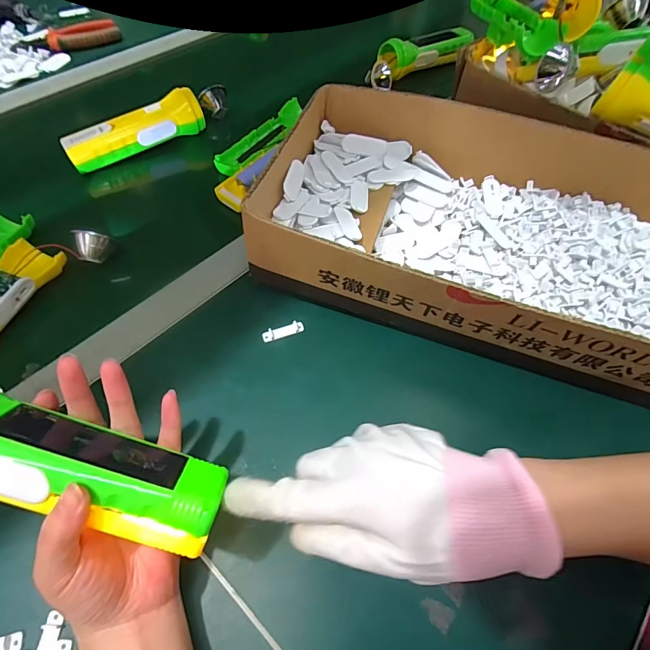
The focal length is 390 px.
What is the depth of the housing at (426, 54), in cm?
59.9
